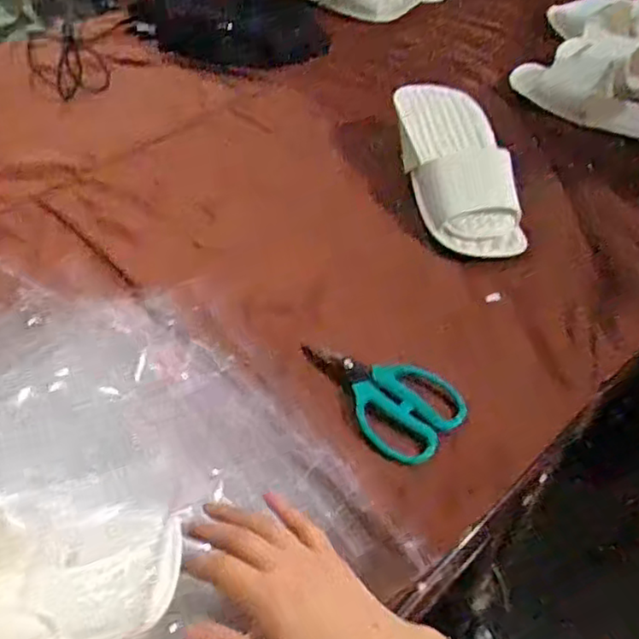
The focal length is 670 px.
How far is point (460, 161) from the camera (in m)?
0.713
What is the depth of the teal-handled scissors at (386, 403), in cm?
56.4
